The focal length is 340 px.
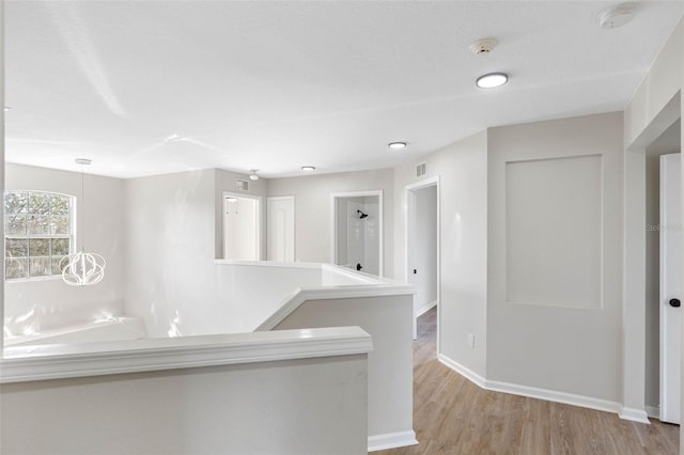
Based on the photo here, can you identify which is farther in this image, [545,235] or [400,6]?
[545,235]

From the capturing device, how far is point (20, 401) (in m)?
1.04

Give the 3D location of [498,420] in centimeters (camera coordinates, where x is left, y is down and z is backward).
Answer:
(-122, 150, -268)

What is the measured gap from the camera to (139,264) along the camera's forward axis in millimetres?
5918

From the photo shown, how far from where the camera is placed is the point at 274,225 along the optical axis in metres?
6.20

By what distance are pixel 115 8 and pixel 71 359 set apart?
1470 mm

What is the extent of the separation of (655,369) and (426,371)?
1.89 metres

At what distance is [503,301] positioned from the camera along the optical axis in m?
3.17

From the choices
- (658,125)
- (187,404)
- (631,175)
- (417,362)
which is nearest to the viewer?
(187,404)

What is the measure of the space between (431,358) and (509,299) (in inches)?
53.1

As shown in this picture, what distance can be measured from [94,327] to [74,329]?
0.86ft

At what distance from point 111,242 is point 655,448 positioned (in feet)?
23.6

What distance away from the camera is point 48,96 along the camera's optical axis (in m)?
2.47

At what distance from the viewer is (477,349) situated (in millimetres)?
3355

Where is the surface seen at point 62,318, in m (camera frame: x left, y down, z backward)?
(4.33, 1.42, -5.32)

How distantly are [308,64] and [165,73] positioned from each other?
91cm

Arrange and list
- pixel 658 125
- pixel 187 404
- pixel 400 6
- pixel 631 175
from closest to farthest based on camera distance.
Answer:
pixel 187 404 → pixel 400 6 → pixel 658 125 → pixel 631 175

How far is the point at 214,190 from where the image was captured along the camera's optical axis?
17.0 feet

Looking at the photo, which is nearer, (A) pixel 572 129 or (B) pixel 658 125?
(B) pixel 658 125

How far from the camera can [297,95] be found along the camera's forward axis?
2.49 metres

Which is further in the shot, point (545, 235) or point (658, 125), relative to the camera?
point (545, 235)

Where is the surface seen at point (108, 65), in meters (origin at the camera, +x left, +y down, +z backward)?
(1.38, -0.96, -2.04)

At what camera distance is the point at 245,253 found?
23.2 ft
